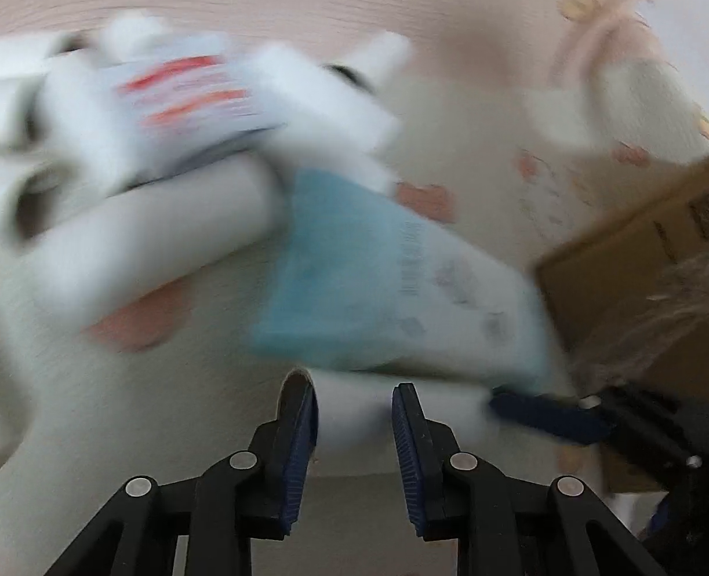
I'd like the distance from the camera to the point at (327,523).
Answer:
Somewhere near 0.139 m.
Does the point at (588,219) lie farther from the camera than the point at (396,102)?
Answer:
Yes.
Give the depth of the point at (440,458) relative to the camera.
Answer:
The depth is 0.079 m.
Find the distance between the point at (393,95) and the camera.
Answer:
Close to 0.279 m.
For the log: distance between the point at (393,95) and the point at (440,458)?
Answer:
The distance is about 0.291 m.
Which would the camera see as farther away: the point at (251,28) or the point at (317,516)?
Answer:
The point at (251,28), it's more distant.
